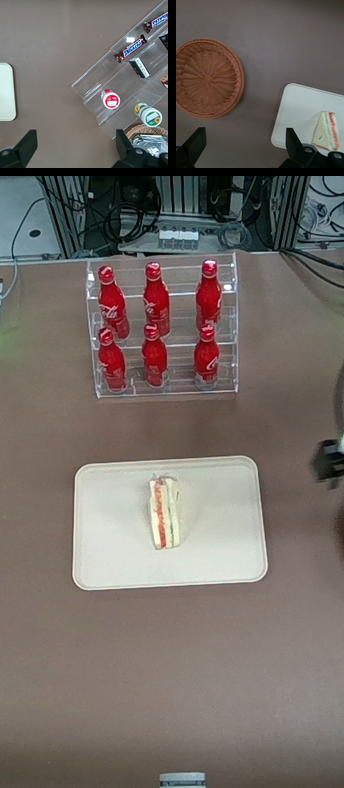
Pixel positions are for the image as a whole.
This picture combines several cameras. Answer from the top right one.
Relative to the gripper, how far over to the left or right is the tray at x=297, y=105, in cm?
Roughly 17.6 cm right for the tray at x=297, y=105.

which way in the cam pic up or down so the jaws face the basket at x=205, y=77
Head up to aim at the basket at x=205, y=77.

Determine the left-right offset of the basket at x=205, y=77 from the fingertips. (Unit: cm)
From here, 18.5 cm left.

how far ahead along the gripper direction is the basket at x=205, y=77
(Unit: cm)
About 37.3 cm, forward only.

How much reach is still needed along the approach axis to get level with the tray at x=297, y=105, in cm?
The tray at x=297, y=105 is 36.2 cm ahead.

